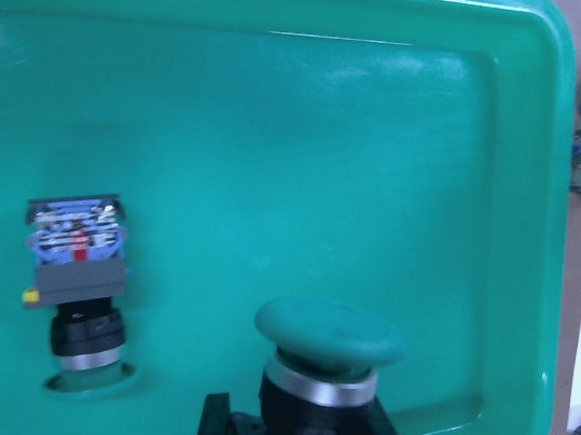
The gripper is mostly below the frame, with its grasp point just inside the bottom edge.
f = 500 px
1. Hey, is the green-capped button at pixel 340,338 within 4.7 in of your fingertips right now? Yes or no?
yes
